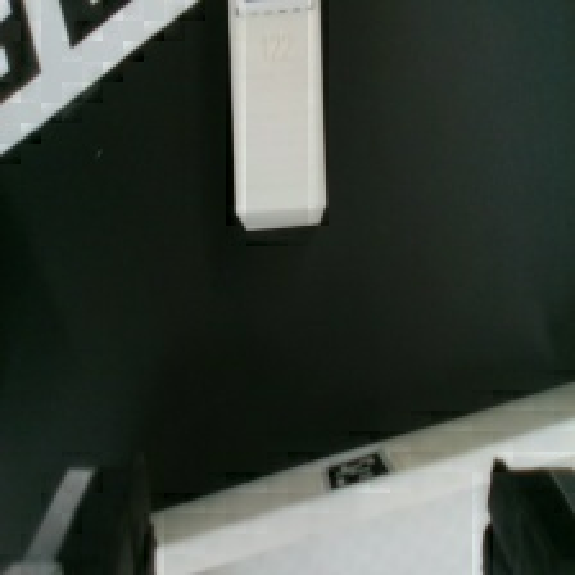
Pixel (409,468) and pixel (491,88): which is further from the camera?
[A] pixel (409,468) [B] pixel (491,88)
B
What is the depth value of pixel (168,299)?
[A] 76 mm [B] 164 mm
B
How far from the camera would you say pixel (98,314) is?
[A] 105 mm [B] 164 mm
B
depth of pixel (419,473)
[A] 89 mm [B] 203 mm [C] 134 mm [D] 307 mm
C
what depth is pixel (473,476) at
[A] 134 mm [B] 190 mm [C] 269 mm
A
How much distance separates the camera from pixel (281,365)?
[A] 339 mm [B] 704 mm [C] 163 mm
C
